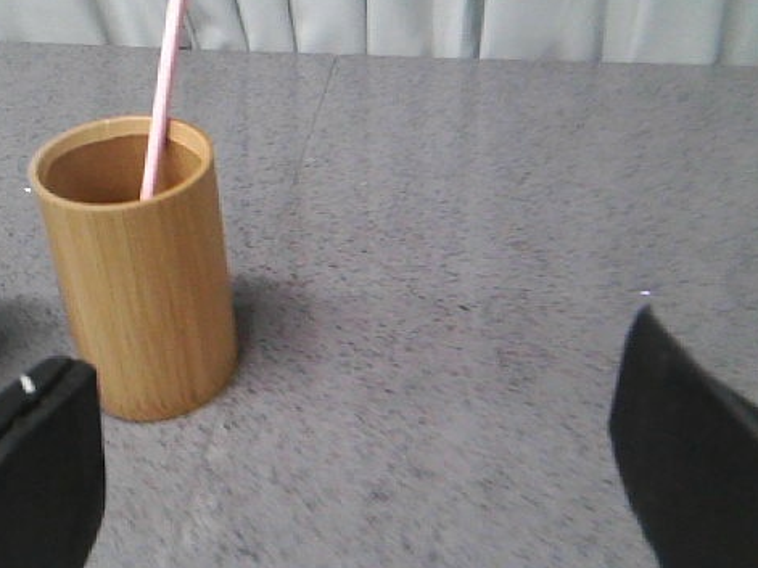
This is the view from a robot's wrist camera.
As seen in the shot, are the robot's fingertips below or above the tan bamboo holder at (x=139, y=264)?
The robot's fingertips appear below the tan bamboo holder at (x=139, y=264) in the shot.
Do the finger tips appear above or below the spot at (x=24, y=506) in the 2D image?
The finger tips appear above the spot at (x=24, y=506) in the 2D image.
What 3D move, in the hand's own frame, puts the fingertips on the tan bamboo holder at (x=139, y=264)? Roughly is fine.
You'd move 0.09 meters left, 0.08 meters down and 0.21 meters forward.
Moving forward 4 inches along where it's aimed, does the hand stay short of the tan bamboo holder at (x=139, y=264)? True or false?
True.
